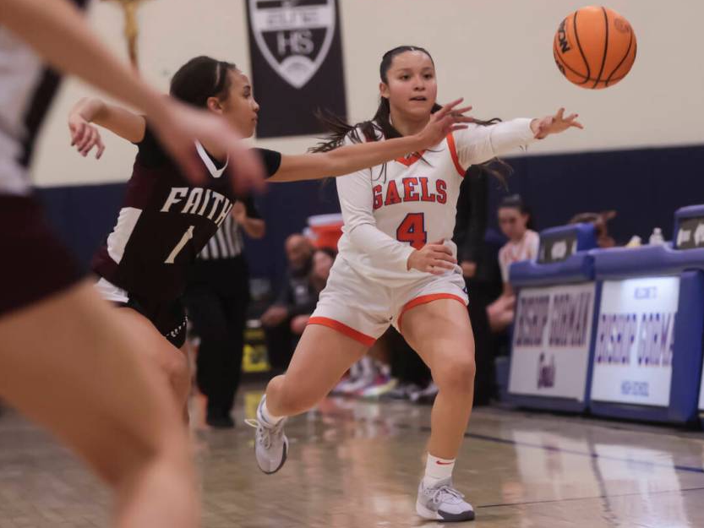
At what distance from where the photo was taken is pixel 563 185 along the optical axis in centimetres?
2608

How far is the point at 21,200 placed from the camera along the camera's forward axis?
321cm

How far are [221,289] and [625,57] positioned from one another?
6.31m

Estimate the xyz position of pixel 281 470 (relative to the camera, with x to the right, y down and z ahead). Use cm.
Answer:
(-35, 102, 1114)

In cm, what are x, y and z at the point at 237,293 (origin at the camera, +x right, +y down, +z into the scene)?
(-79, 20, 1554)

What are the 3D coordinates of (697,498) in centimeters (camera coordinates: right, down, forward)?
(130, 88, 851)

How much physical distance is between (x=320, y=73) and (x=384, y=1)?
4.18 ft

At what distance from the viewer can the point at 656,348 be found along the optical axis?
1323 centimetres

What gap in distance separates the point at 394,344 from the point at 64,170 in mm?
7732

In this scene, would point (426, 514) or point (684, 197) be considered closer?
point (426, 514)

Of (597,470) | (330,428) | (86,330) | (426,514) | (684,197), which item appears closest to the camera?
(86,330)

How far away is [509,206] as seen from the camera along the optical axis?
17813 mm

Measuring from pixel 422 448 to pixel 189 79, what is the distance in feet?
15.9

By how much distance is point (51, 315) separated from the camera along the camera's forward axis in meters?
3.18

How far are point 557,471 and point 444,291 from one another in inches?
83.1

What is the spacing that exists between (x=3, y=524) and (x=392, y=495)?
5.32 ft

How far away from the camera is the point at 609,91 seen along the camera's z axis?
2645cm

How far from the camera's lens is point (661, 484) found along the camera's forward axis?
923 centimetres

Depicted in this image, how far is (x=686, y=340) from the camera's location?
1251 centimetres

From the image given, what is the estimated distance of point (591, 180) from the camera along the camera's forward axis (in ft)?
86.0

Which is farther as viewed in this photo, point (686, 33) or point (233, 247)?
point (686, 33)

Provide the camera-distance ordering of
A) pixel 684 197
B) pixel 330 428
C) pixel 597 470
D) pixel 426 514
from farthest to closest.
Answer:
1. pixel 684 197
2. pixel 330 428
3. pixel 597 470
4. pixel 426 514

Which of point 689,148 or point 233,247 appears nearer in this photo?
point 233,247
